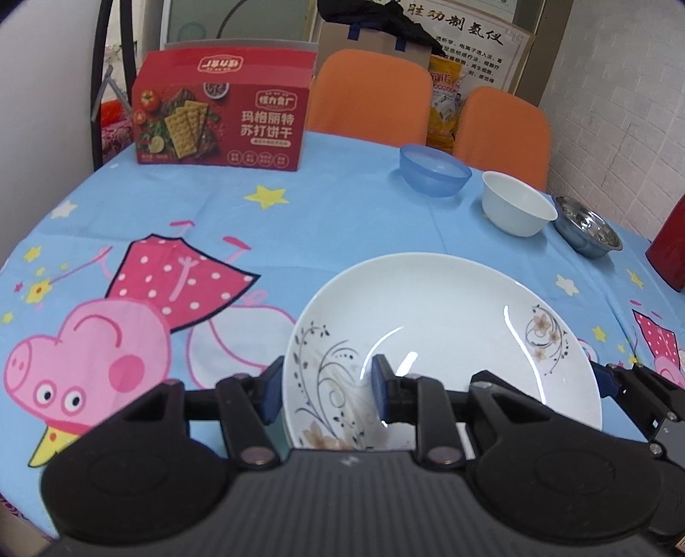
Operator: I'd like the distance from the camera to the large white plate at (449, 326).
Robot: 19.2cm
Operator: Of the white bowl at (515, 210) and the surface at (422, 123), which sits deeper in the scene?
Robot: The surface at (422, 123)
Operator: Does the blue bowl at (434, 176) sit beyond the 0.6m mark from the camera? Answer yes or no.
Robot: No
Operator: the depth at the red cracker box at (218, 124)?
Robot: 31.8cm
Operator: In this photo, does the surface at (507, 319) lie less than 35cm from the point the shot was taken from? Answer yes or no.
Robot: Yes
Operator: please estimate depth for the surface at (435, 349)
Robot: 18.3cm
